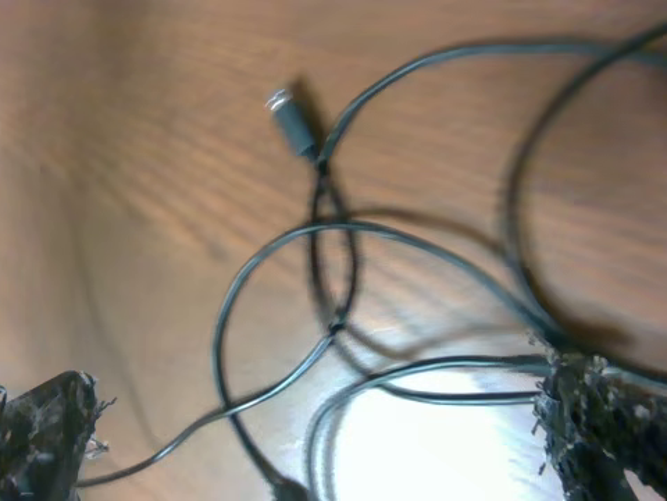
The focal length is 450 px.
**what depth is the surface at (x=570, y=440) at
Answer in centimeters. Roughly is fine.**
8 centimeters

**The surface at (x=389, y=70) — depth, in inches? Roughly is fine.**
9 inches

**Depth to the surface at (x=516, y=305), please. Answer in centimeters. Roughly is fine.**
20 centimeters

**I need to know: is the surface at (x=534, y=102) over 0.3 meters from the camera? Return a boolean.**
false

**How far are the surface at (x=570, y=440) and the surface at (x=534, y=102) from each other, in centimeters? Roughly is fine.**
15 centimeters

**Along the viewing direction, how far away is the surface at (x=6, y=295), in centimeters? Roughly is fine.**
42 centimeters

